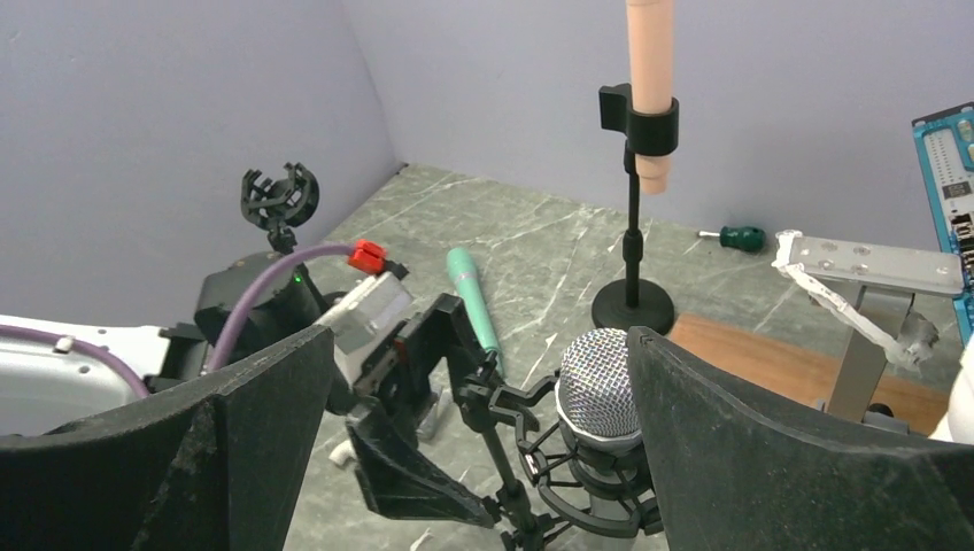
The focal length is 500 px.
1. Is my end effector aligned on the silver microphone inside 2 inches? (yes/no)
No
2. Tell me the distance from the viewpoint to the silver microphone. Round it. Spell it out.
Eight inches
